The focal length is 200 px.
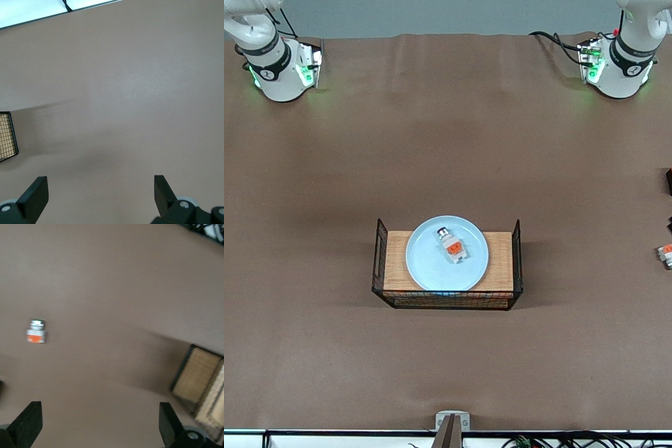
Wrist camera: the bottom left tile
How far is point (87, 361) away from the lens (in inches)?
22.96

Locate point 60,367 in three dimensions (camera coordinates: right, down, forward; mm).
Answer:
(-151, 93, 583)

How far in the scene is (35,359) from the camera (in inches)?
22.73

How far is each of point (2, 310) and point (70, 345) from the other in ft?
0.696

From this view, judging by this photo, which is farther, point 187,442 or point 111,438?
point 111,438

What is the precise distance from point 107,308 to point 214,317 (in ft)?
1.030

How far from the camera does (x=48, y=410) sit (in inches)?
23.60

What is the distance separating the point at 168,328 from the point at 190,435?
497 mm

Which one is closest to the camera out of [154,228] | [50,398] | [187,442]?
[187,442]

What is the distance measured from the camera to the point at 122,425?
0.614 meters

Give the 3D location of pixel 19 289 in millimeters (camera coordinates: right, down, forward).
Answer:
(-255, -130, 550)

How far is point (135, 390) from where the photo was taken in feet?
1.969

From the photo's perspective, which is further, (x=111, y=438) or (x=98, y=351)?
(x=111, y=438)

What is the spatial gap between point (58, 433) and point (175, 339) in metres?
0.460

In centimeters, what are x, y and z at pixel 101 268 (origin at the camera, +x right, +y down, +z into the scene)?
(-3.0, -18.8, 55.0)

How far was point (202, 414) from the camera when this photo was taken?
44.3 centimetres

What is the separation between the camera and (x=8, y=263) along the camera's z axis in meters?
0.540

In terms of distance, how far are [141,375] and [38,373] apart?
304mm

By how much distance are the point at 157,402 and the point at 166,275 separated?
0.377 m

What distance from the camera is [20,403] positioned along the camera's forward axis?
594 millimetres

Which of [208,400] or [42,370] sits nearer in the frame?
[208,400]

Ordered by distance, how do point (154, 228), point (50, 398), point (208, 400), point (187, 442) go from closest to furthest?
point (187, 442), point (208, 400), point (154, 228), point (50, 398)

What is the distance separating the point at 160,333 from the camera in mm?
580
